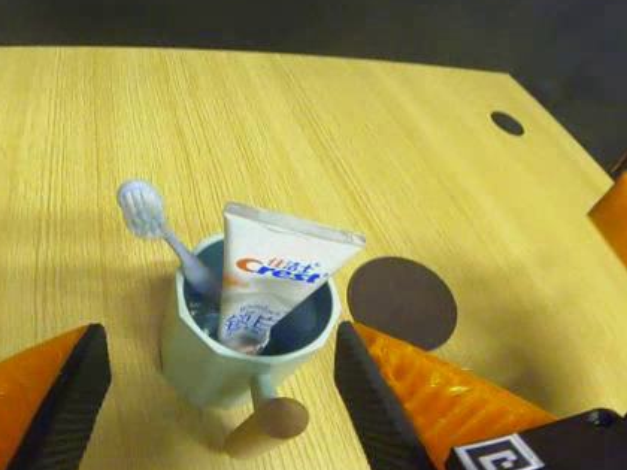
**Question:** Guess how far the dark round coaster at (402, 303) is from the lens. [centimeters]
**Answer:** 38.6

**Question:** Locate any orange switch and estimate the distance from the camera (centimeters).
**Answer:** orange switch not visible

